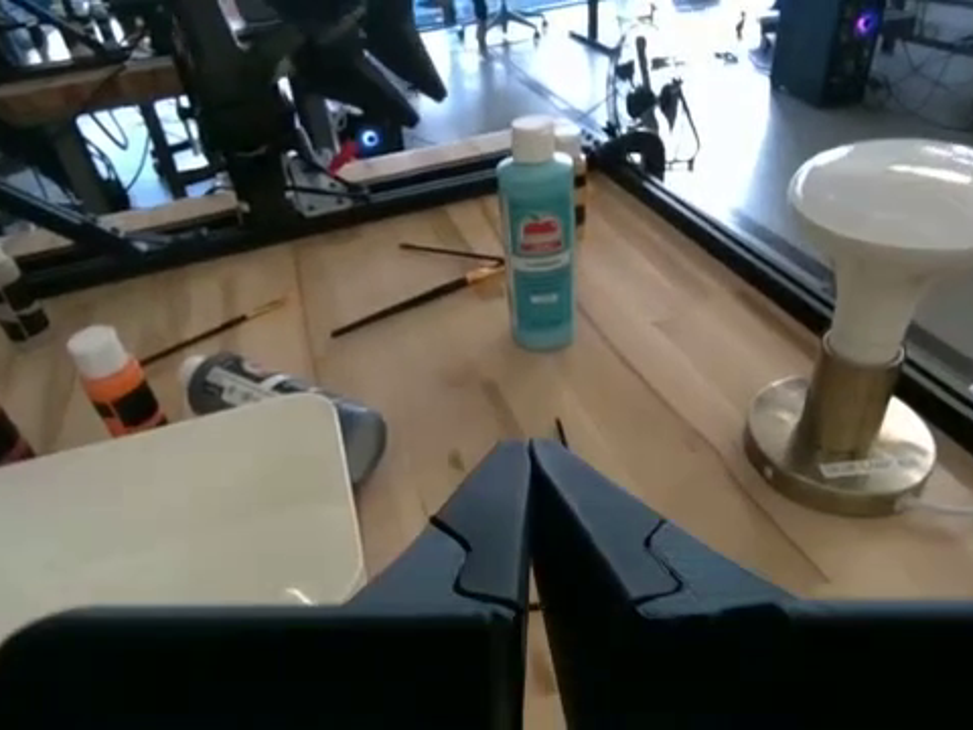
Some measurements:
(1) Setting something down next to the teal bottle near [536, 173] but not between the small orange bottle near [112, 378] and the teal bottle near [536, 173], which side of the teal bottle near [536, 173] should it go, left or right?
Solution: right
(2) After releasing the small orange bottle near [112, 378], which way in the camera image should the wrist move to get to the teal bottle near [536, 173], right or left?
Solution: right
